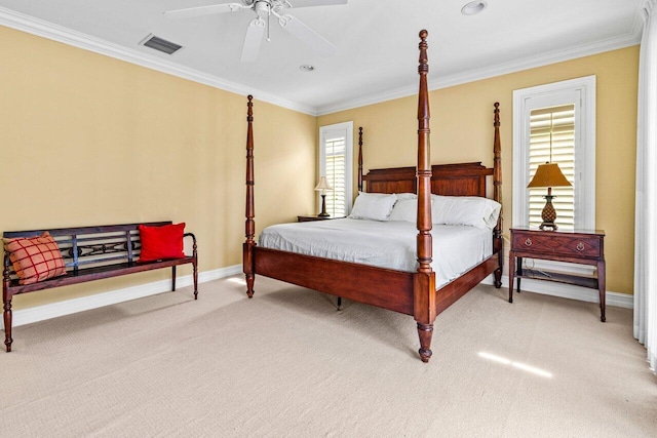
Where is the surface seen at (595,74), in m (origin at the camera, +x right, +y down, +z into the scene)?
(2.73, -1.48, 3.37)

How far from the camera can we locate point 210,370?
2.14 meters

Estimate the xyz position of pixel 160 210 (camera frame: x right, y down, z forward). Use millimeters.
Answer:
(-1983, -97, 3896)

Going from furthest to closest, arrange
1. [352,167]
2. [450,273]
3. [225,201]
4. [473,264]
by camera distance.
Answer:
[352,167] > [225,201] > [473,264] > [450,273]

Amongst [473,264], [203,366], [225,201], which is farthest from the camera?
[225,201]

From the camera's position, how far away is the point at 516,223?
12.7 feet

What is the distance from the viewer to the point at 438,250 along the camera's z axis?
251cm

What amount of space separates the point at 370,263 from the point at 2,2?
364cm

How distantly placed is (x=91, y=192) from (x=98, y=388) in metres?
2.16

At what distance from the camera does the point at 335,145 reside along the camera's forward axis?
5676mm

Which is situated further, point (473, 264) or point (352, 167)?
point (352, 167)

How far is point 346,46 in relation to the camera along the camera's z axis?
3410 mm

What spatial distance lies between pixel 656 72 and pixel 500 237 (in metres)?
2.08

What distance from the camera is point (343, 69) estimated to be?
158 inches

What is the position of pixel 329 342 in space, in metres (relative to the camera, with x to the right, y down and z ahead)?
(0.00, 0.96, 2.56)

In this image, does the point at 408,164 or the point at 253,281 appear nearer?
the point at 253,281

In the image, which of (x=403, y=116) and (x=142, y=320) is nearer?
(x=142, y=320)

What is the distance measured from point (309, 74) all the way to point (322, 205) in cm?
213

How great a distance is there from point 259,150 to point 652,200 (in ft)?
14.3

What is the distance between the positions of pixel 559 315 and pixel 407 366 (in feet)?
6.03

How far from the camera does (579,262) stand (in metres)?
3.00

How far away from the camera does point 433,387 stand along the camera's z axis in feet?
6.40

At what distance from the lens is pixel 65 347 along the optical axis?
2.50 metres
